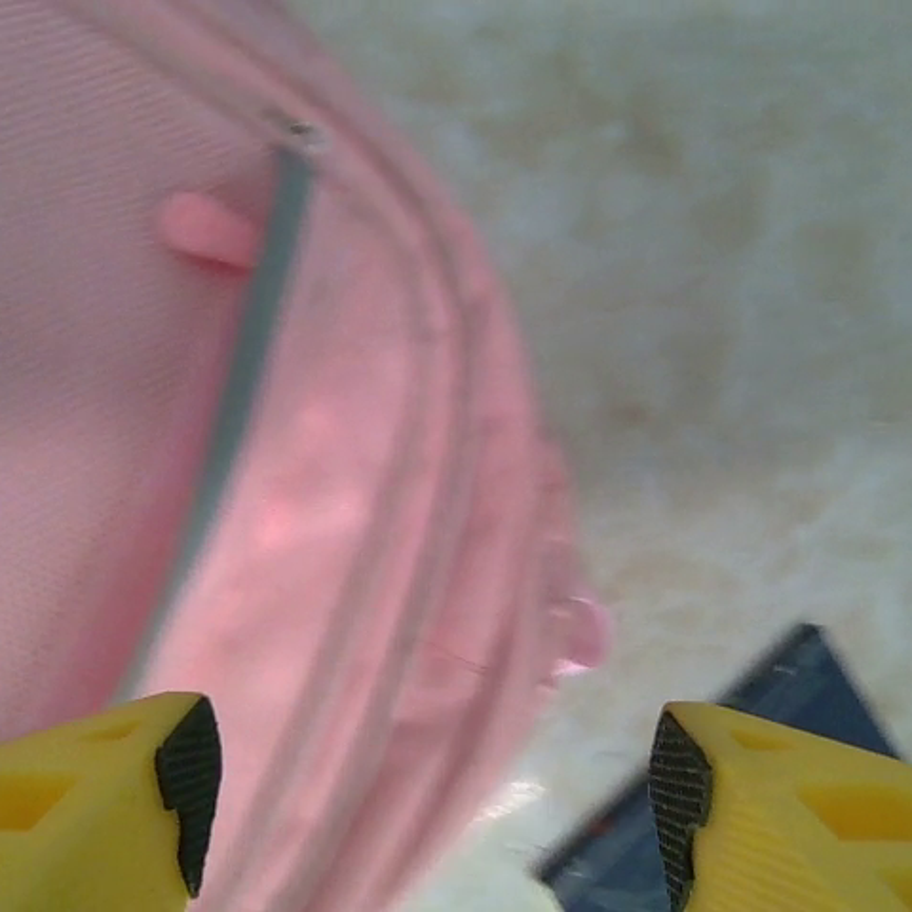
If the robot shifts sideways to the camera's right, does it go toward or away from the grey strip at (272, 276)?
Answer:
away from
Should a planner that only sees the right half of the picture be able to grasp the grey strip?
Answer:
no
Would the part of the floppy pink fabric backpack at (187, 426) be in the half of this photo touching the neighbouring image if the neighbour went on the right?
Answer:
no
